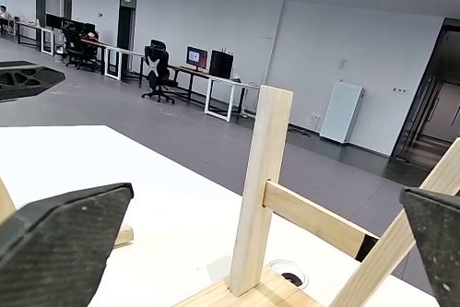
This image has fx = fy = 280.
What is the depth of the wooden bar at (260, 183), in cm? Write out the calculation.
Physical size: about 21.1 cm
Opposite edges: (242, 293), (277, 88)
Size in pixels = sqrt((277 - 242)^2 + (293 - 88)^2) = 208 px
Depth = focal length * physical size / size in pixels = 280 * 21.1 / 208 = 28.4 cm
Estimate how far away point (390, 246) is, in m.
0.20
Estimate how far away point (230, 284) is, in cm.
29.9
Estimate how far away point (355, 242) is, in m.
0.23
